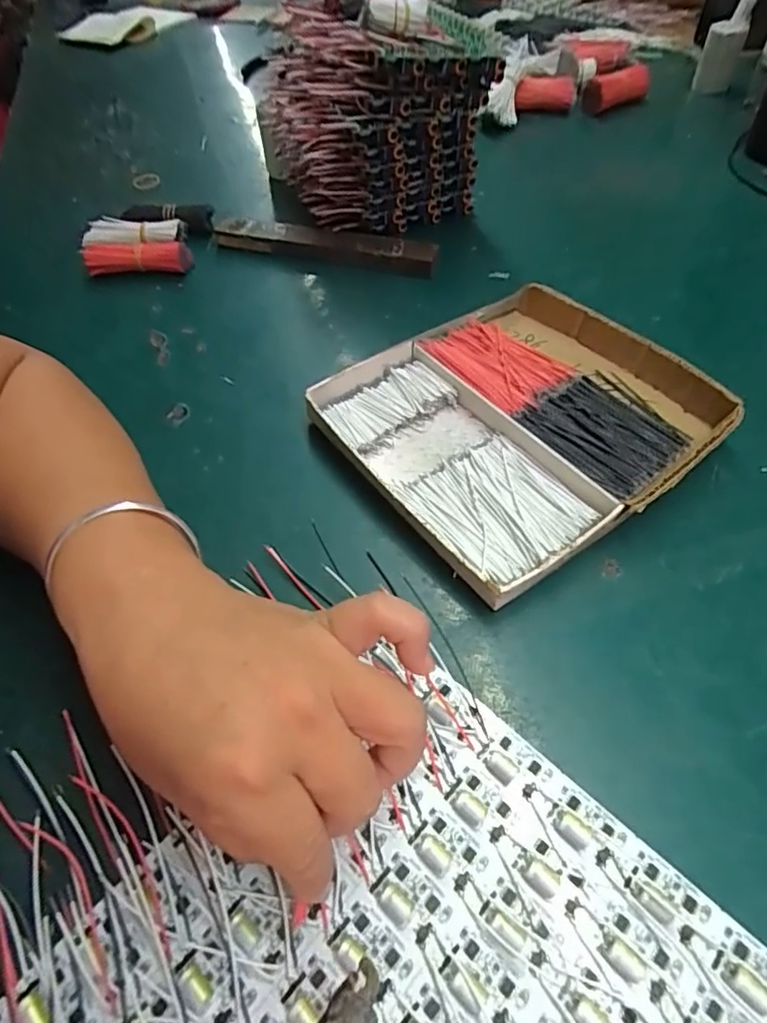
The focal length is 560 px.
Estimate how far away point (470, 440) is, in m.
0.341
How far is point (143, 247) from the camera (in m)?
0.510
